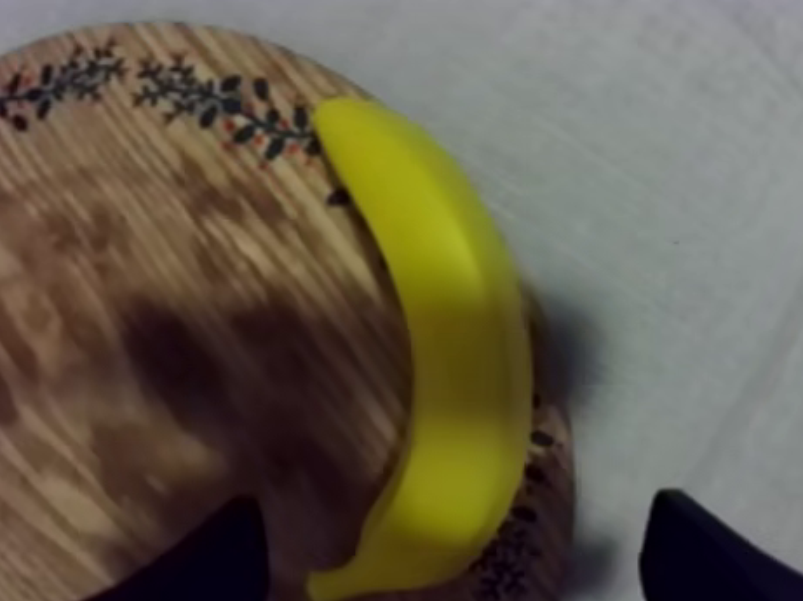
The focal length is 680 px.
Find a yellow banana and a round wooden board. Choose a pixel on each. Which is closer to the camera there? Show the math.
Yellow banana: pixel (448, 326), depth ≈ 18.8 cm
Round wooden board: pixel (47, 344), depth ≈ 21.9 cm
Compare the depths: 18.8 < 21.9
Closer to the camera: yellow banana
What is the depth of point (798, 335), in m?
0.228
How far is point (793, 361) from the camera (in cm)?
22.9
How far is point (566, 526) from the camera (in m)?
0.220
